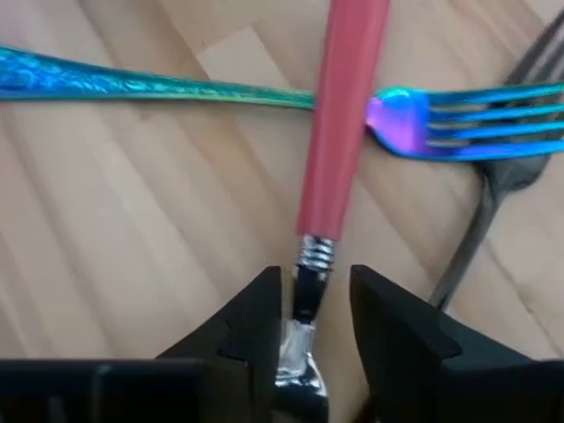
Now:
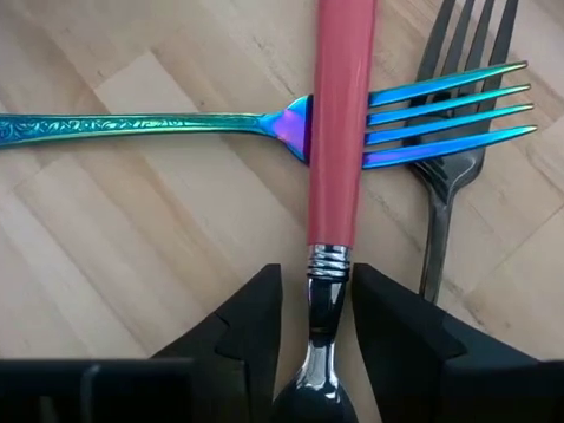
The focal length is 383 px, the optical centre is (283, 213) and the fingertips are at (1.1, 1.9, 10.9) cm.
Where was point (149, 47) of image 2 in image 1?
[250, 23]
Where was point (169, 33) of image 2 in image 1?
[269, 12]
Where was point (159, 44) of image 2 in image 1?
[260, 21]
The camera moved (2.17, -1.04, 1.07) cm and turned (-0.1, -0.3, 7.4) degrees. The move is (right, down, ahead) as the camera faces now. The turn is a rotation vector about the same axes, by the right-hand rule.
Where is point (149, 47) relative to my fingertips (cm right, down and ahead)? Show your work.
In image 1: (250, 23)
Lens distortion: small
Without the rotation = (250, 23) rotated by (0.1, 0.3, -7.4) degrees = (228, 28)
Shift in x = 228 - 149 = 79 px
Pixels from centre = 228 - 283 = -55 px
Depth = (focal length * move right - pixels from centre * move ahead) / shift = (383 * 2.17 - (-55) * 1.07) / 79 = (831.11 - (-58.85)) / 79 = 889.96 / 79 = 11.3 cm
Right of the camera = (x - centre x) * depth / focal length = (149 - 283) * 11.3 / 383 = -4.0 cm
Down from the camera = (y - centre y) * depth / focal length = (47 - 213) * 11.3 / 383 = -4.9 cm
From the fingertips = (right, down, depth) - fingertips = (-4.0, -4.9, 11.3) - (1.1, 1.9, 10.9) = (-5.1, -6.8, 0.4) cm
Between the fingers? no
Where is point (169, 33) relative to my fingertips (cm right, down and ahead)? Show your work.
In image 1: (269, 12)
Lens distortion: small
Without the rotation = (269, 12) rotated by (0.1, 0.3, -7.4) degrees = (245, 15)
Shift in x = 245 - 169 = 76 px
Pixels from centre = 245 - 283 = -38 px
Depth = (focal length * move right - pixels from centre * move ahead) / shift = (383 * 2.17 - (-38) * 1.07) / 76 = (831.11 - (-40.66)) / 76 = 871.77 / 76 = 11.5 cm
Right of the camera = (x - centre x) * depth / focal length = (169 - 283) * 11.5 / 383 = -3.4 cm
Down from the camera = (y - centre y) * depth / focal length = (33 - 213) * 11.5 / 383 = -5.4 cm
From the fingertips = (right, down, depth) - fingertips = (-3.4, -5.4, 11.5) - (1.1, 1.9, 10.9) = (-4.5, -7.3, 0.6) cm
Between the fingers? no
